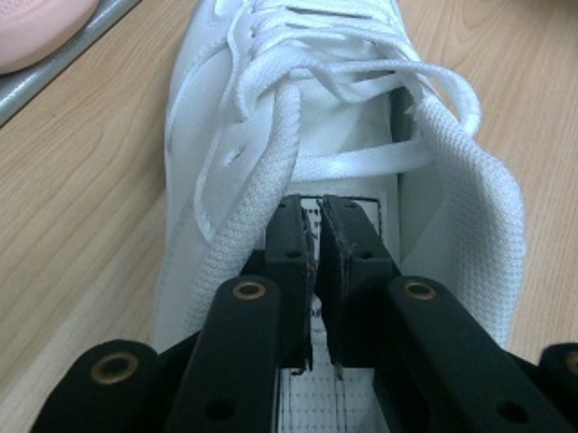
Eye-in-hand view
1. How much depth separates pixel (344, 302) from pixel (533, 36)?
17.9 cm.
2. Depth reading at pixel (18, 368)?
14.0 cm.
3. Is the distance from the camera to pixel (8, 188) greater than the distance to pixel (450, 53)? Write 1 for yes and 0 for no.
0
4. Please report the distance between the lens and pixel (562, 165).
22.3 cm.
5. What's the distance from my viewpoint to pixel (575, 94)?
24.6 cm.
